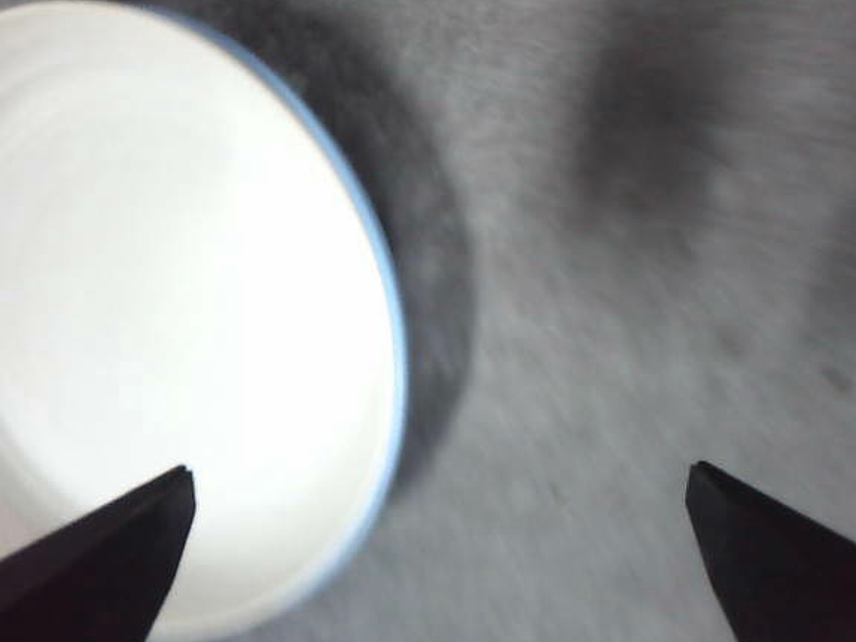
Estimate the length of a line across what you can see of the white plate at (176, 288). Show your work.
Real size: about 18.7 cm
Edges: (180, 21), (180, 639)
Apparent size = 639 - 21 = 618 px
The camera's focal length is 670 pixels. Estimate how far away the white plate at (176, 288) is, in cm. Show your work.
Depth = focal length * real size / apparent size = 670 * 18.7 / 618 = 20.3 cm
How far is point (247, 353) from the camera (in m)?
0.21
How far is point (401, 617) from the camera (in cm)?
22.7
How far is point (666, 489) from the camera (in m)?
0.18
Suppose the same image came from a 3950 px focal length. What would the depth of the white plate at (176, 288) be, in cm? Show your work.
Depth = focal length * real size / apparent size = 3950 * 18.7 / 618 = 119.5 cm
